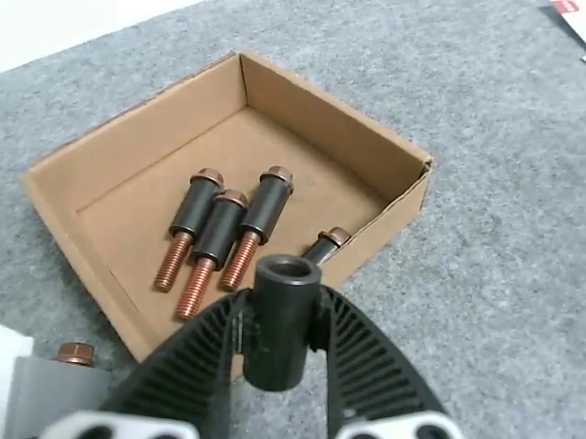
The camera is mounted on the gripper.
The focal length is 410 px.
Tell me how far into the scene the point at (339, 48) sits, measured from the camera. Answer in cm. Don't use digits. Thirty-three centimetres.
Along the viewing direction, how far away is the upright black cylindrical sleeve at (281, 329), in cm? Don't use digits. Twelve centimetres.
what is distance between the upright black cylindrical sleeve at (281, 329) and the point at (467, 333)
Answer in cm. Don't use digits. Ten centimetres.
